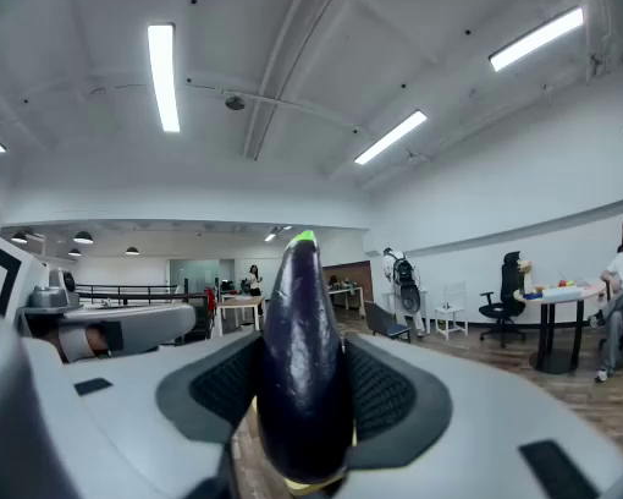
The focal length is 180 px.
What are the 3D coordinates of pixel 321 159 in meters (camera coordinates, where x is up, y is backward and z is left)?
(1.906, -3.655, -0.229)

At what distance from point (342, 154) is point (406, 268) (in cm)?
248.5

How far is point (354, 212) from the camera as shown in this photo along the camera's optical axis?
13.976ft

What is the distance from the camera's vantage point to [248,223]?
3184mm

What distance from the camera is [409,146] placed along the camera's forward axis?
118.82 inches

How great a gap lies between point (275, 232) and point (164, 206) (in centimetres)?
424.4

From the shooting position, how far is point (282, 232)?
7.320 m

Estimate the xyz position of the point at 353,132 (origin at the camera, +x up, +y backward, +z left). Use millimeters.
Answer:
(2044, -2860, -753)

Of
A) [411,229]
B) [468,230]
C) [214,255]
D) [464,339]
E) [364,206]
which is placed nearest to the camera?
[464,339]

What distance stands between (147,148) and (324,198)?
369.6 centimetres

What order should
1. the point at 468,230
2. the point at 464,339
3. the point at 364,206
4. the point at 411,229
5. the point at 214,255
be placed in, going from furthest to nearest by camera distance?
the point at 214,255
the point at 364,206
the point at 411,229
the point at 468,230
the point at 464,339

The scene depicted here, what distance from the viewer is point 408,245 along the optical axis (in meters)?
3.706

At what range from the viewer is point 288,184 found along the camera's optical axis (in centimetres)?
358.2

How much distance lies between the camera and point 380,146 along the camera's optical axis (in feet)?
7.728

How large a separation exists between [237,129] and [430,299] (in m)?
4.812

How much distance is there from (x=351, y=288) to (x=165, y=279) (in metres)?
6.989

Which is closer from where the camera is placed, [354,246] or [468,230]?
[468,230]

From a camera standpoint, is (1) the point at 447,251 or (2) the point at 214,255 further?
(2) the point at 214,255

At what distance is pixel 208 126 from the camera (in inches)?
96.38

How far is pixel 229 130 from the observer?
8.606ft

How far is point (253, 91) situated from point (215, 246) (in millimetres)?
5914

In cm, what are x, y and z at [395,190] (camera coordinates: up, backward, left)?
(134.9, -391.6, -193.0)

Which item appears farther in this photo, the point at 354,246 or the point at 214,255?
the point at 214,255
